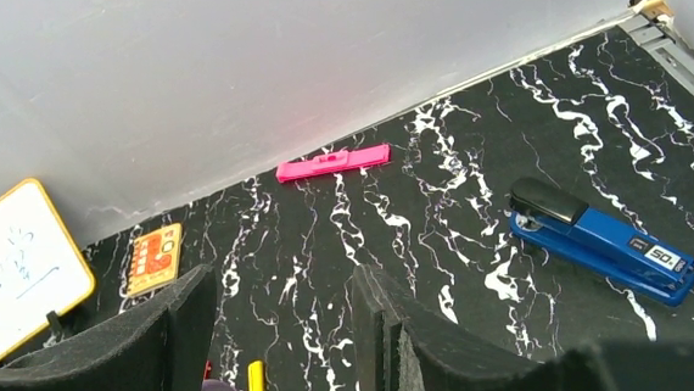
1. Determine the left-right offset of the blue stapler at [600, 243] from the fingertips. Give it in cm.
Right: 24.4 cm
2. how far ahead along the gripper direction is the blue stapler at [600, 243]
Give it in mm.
142 mm
